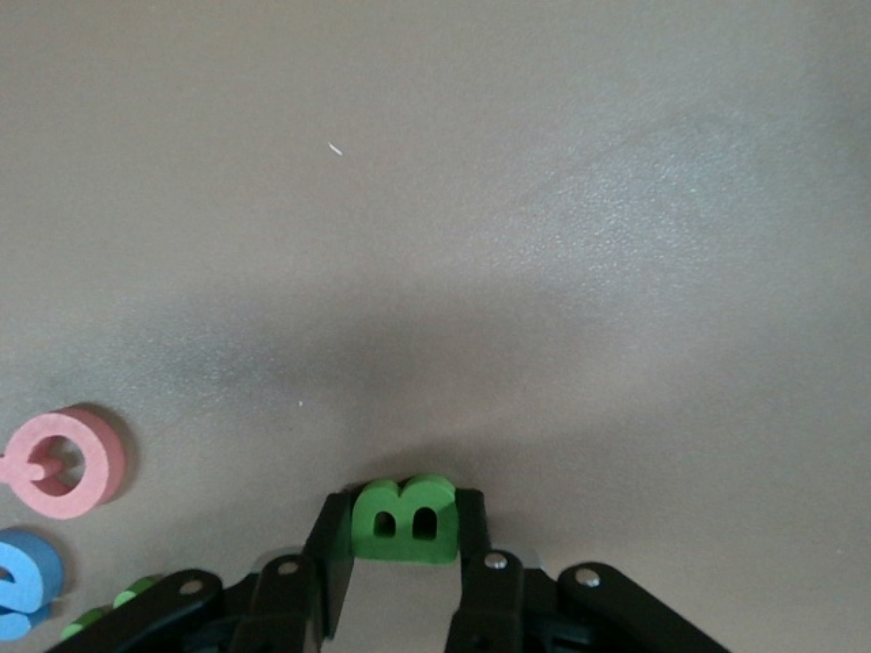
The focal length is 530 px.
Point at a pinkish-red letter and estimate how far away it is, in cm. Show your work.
Pixel: (63, 463)
Edges: (27, 505), (104, 419)
Apparent size = √((104 − 27)² + (505 − 419)²) = 115 px
Actual size ≈ 3.4 cm
Depth = focal length × actual size / apparent size = 530 × 3.4 / 115 = 15.7 cm
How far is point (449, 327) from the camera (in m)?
0.154
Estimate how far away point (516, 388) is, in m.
0.154
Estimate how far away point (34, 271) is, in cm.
16.2
